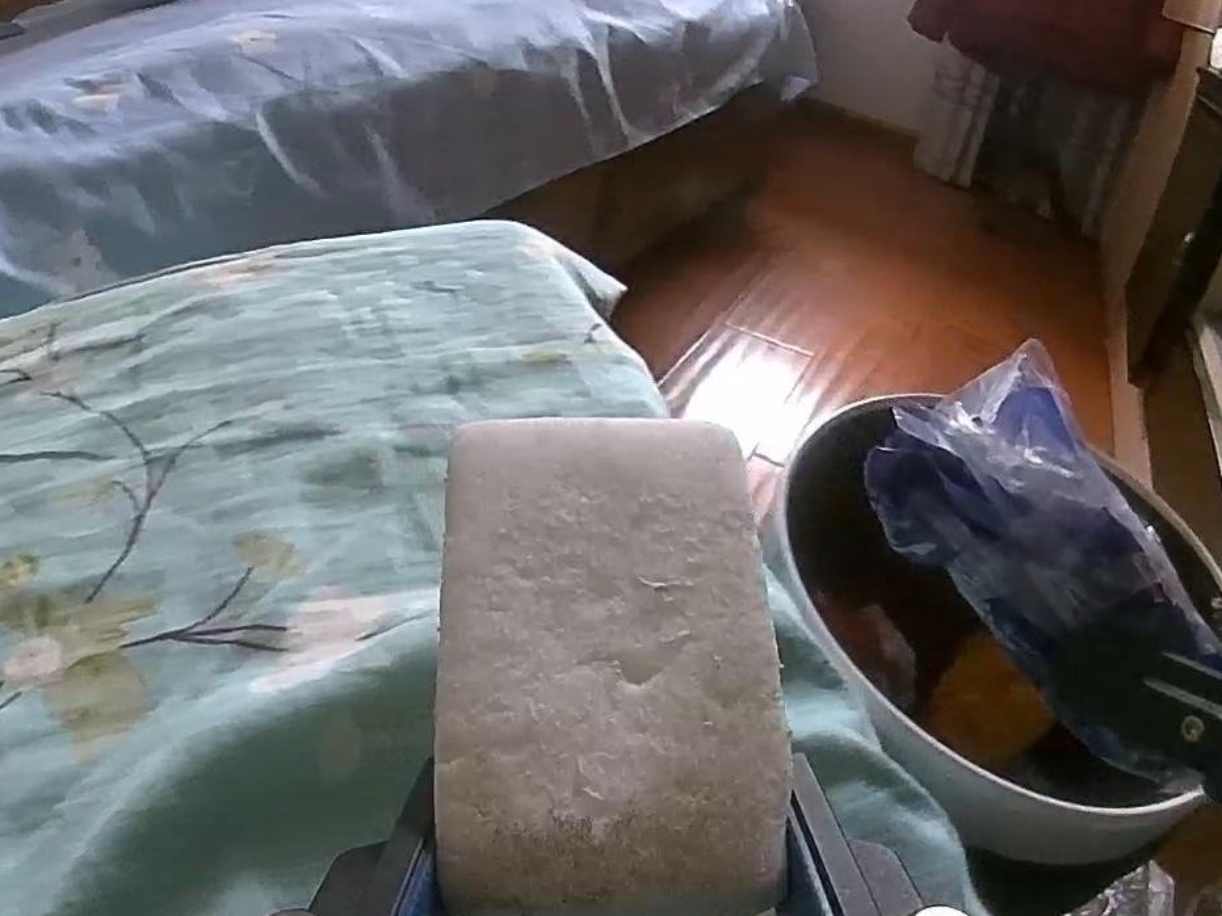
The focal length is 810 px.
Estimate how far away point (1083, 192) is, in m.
1.792
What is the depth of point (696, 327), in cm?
121.4
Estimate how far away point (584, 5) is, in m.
0.825
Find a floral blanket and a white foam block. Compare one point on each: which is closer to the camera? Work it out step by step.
Floral blanket: at (62, 634), depth ≈ 18.2 cm
White foam block: at (608, 664), depth ≈ 10.0 cm
Depths: 10.0 < 18.2
Answer: white foam block
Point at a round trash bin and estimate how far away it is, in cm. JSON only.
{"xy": [1046, 806], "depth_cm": 18.7}
